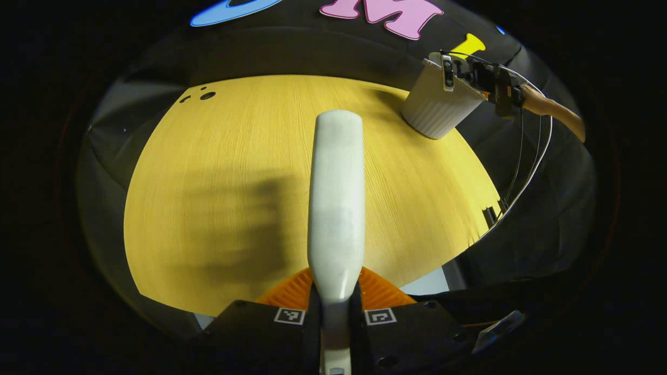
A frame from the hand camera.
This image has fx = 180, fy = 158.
Question: Say which is nearer to the lens: point (359, 162) or point (418, 253). Answer in a sentence.
Answer: Between point (418, 253) and point (359, 162), the nearer to the camera turns out to be point (359, 162).

Question: what depth is point (356, 304) at
Tell me briefly.
Answer: The depth of point (356, 304) is 8.0 cm.

Question: Estimate the distance from the camera to point (368, 265). Answer in a sentence.
Answer: The distance from the camera to point (368, 265) comes out to 23.4 cm.

Question: Say how far point (359, 162) is from point (418, 253). Tell me briefly.
Answer: Straight-line distance, point (359, 162) to point (418, 253): 24.5 cm.

